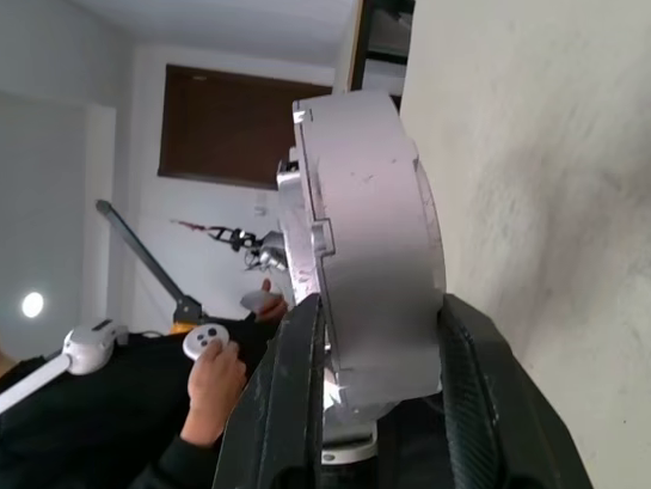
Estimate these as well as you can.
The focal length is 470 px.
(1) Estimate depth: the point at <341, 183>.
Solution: roughly 9.7 cm
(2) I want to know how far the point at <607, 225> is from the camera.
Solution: roughly 19.9 cm
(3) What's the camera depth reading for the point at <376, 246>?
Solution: roughly 9.4 cm
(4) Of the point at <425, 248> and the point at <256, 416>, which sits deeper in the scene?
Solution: the point at <425, 248>
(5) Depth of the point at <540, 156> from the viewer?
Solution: roughly 25.4 cm
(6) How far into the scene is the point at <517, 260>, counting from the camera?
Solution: roughly 26.9 cm
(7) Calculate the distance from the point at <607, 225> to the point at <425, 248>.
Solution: roughly 14.3 cm
